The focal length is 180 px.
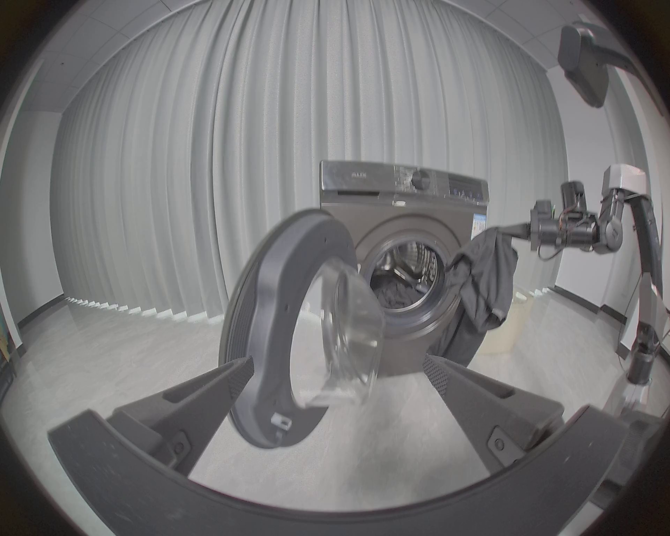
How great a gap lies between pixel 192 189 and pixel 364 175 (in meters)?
1.042

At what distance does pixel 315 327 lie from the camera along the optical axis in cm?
24.6

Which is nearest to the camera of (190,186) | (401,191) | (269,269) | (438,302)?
(269,269)

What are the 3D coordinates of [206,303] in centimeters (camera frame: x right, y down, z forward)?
(-88.4, 24.8, 107.9)

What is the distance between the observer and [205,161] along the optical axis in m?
0.827

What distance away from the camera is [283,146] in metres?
0.882

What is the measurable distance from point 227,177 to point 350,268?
976mm

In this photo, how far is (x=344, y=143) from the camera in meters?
0.894

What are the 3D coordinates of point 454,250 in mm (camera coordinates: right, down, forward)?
(421, -58, 568)

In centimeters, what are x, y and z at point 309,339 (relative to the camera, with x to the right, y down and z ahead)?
(-3.4, 9.9, 23.8)

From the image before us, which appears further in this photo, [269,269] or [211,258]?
[211,258]

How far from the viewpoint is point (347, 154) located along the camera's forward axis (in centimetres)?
90.8

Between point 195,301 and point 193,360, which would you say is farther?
point 195,301

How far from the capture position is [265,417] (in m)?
0.170

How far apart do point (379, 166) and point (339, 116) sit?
68.4cm

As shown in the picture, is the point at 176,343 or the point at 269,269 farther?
the point at 176,343

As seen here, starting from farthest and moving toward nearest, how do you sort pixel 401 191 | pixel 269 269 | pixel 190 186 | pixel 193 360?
pixel 190 186 > pixel 193 360 > pixel 401 191 > pixel 269 269

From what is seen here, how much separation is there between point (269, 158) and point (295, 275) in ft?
3.193

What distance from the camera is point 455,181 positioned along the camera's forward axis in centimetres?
49.2

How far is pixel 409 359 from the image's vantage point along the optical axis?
0.688 metres

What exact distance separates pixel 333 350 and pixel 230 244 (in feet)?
3.350

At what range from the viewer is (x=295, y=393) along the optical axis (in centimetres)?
22.8

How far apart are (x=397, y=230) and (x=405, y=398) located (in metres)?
0.669
